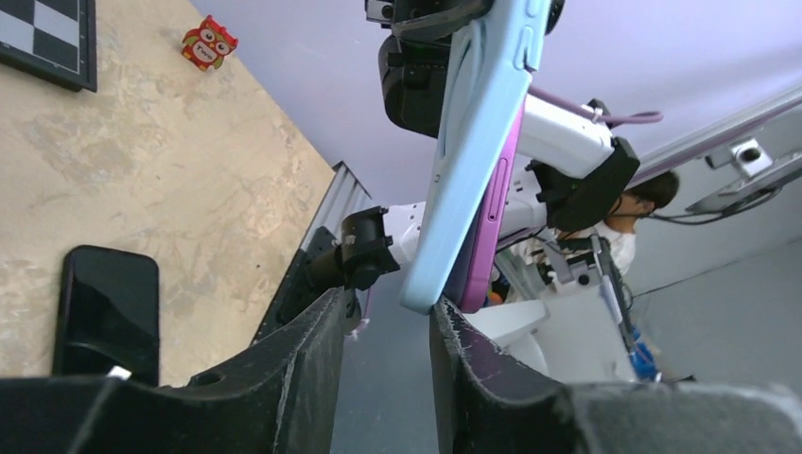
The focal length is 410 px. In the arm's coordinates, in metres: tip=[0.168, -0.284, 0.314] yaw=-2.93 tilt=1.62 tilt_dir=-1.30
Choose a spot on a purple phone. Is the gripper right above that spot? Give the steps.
Purple phone: at (469, 278)
Spot straight below the gripper: (385, 297)
Gap right in the image ≈ 0.007 m
Gap up in the image ≈ -0.002 m
Image right, in the arm's axes = (cos(yaw), sin(yaw)) = (cos(-2.93), sin(-2.93)) = (-0.978, -0.210)
Image up, in the arm's axes = (-sin(yaw), cos(yaw)) = (0.210, -0.978)
Move = gap right × image right + gap up × image up = 0.007 × (-0.978, -0.210) + (-0.002) × (0.210, -0.978) = (-0.007, 0.000) m
New position = tip + move = (0.168, -0.284) + (-0.007, 0.000) = (0.161, -0.284) m
Distance to move = √((-0.007)² + 0.000²) = 0.007 m
Lined up (within 0.02 m)? 0.007 < 0.02, so yes
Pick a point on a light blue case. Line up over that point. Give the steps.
Light blue case: at (496, 44)
Spot straight below the gripper: (385, 297)
Gap right in the image ≈ -0.040 m (as if seen from straight overhead; perspective puts the point's pixel right of the landing spot)
Gap up in the image ≈ 0.035 m
Image right, in the arm's axes = (cos(yaw), sin(yaw)) = (cos(-2.93), sin(-2.93)) = (-0.978, -0.210)
Image up, in the arm's axes = (-sin(yaw), cos(yaw)) = (0.210, -0.978)
Move = gap right × image right + gap up × image up = -0.040 × (-0.978, -0.210) + 0.035 × (0.210, -0.978) = (0.046, -0.026) m
New position = tip + move = (0.168, -0.284) + (0.046, -0.026) = (0.214, -0.310) m
Distance to move = √(0.046² + (-0.026)²) = 0.053 m
Lined up to begin with (within 0.02 m)? 0.053 ≥ 0.02, so no
